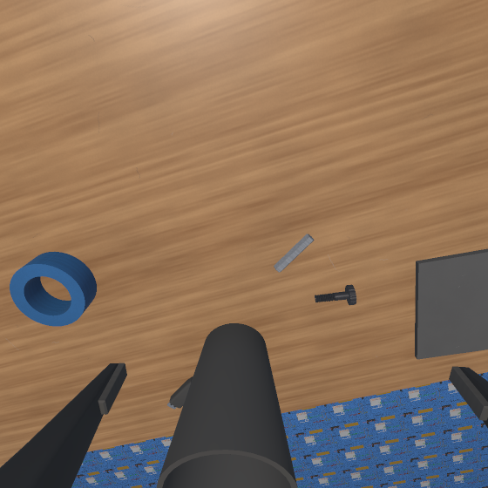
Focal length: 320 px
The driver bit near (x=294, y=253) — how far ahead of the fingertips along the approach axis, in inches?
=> That'd be 4.7in.
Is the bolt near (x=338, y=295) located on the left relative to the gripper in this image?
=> No
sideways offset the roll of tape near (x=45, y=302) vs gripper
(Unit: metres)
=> Should be 0.163m left.
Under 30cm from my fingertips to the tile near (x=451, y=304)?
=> Yes
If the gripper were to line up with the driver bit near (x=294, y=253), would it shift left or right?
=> I'd say right.
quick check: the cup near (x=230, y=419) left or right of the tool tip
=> Left, as far as I can tell.
